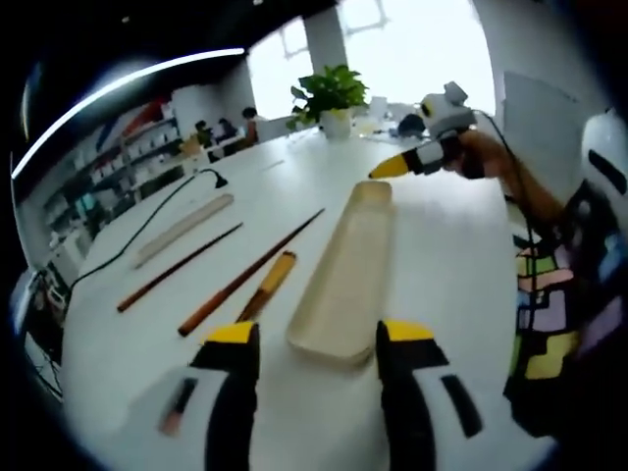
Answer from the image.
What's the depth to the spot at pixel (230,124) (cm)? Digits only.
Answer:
300.1
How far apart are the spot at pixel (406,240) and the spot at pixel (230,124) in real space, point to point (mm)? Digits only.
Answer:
3793
